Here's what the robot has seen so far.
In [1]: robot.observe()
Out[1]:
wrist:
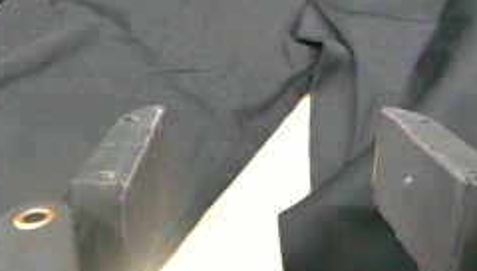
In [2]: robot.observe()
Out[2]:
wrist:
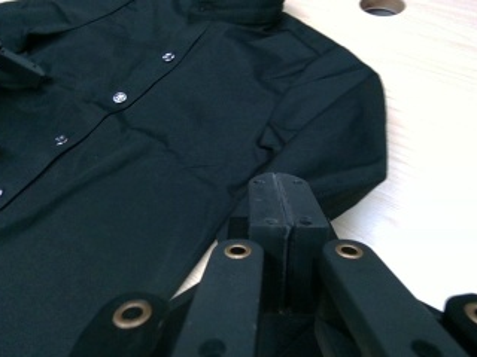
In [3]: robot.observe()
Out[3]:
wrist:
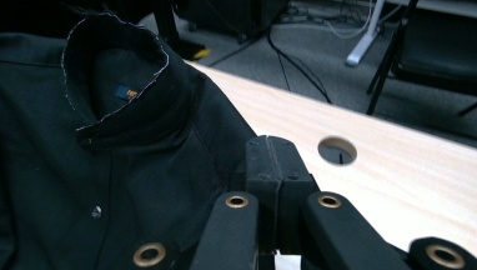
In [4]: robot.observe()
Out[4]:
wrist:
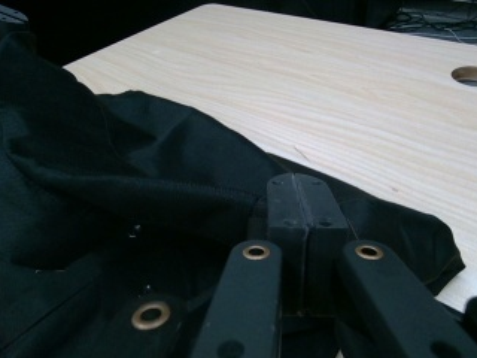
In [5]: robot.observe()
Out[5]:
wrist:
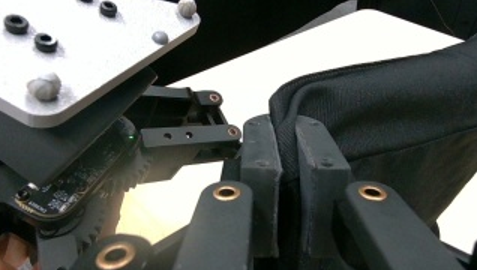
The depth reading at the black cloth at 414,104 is 0.12 metres.
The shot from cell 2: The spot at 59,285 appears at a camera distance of 0.21 metres.
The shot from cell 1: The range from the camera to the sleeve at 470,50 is 0.15 metres.
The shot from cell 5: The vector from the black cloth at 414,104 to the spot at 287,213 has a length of 0.06 metres.
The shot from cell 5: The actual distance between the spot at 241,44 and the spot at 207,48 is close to 0.18 metres.
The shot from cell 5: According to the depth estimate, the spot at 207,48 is 1.30 metres from the camera.
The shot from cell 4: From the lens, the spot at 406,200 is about 0.24 metres away.
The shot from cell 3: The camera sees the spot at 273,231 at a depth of 0.08 metres.
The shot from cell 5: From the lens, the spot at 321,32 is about 0.55 metres away.
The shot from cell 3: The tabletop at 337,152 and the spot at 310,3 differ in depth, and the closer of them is the tabletop at 337,152.
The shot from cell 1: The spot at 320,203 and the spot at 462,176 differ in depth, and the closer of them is the spot at 462,176.
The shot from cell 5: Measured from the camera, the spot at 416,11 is 1.61 metres away.
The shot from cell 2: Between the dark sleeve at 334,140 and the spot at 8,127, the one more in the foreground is the dark sleeve at 334,140.
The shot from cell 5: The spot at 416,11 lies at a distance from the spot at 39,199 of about 1.92 metres.
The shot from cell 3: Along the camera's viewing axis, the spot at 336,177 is 0.32 metres out.
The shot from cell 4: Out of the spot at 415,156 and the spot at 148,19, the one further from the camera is the spot at 148,19.
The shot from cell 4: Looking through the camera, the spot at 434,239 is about 0.20 metres away.
